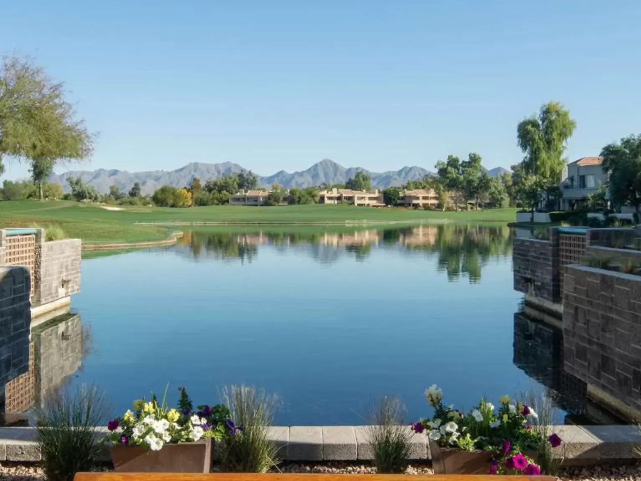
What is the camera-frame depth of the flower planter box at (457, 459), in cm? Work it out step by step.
Edge pixels: (430, 453), (492, 465)
True size parallel to the image plane ≈ 33.3 cm
Size in the image = √((492 - 430)² + (465 - 453)²) = 63 px
Focal length ≈ 830 px
Distance = focal length · true size / size in the image = 830 · 33.3 / 63 = 438.7 cm
